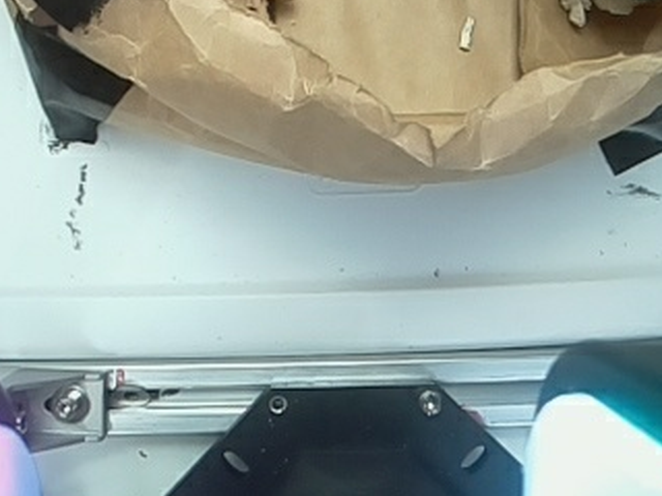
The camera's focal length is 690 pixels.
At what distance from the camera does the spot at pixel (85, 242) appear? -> About 269 mm.
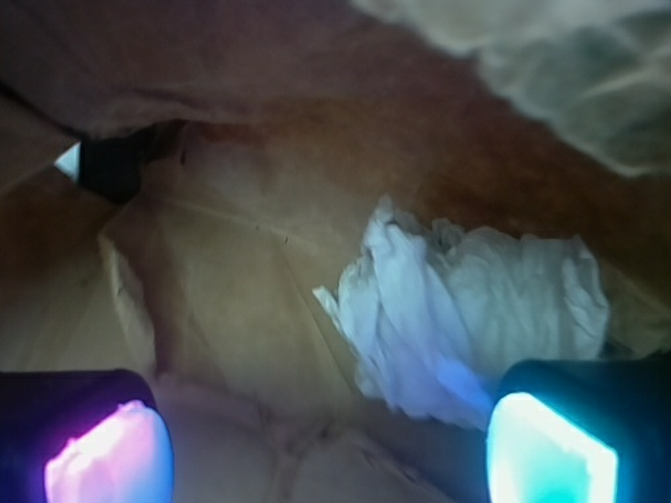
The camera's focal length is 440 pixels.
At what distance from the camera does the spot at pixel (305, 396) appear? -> About 107 mm.
